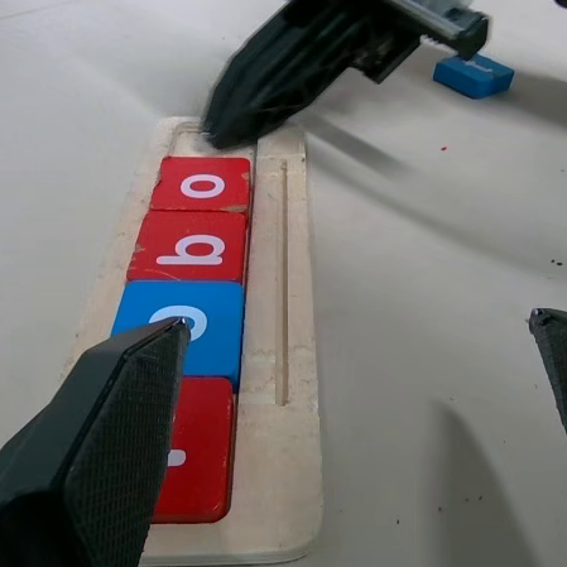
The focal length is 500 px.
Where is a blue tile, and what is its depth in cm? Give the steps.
Location: (472, 75)
Edges: (439, 62), (507, 89)
Apparent size = √((507 - 439)² + (89 - 62)²) = 73 px
Real size ≈ 3.9 cm
Distance = focal length · real size / apparent size = 500 · 3.9 / 73 = 26.7 cm
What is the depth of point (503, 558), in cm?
10.5
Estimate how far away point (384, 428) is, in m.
0.123
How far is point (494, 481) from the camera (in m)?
0.116
